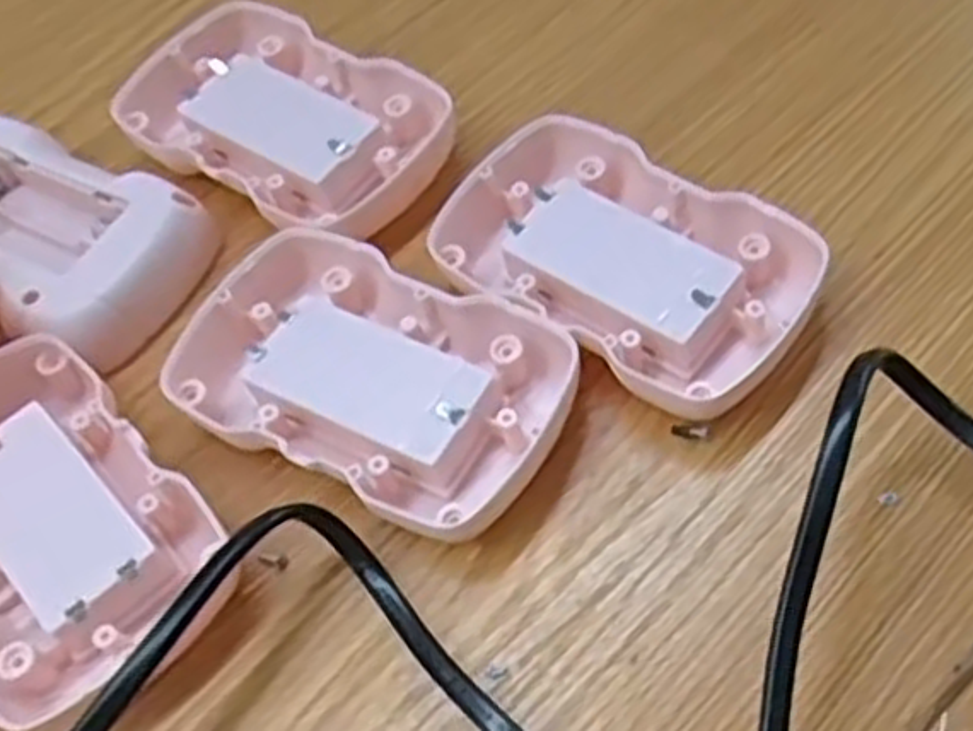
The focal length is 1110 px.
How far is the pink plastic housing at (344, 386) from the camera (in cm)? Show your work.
Edge pixels: (208, 295), (546, 458)
Real size ≈ 8.6 cm
Apparent size = √((546 - 208)² + (458 - 295)²) = 375 px
Depth = focal length × real size / apparent size = 1110 × 8.6 / 375 = 25.5 cm
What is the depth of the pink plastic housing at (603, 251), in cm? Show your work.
Edge pixels: (477, 166), (786, 354)
Real size ≈ 8.7 cm
Apparent size = √((786 - 477)² + (354 - 166)²) = 362 px
Depth = focal length × real size / apparent size = 1110 × 8.7 / 362 = 26.7 cm
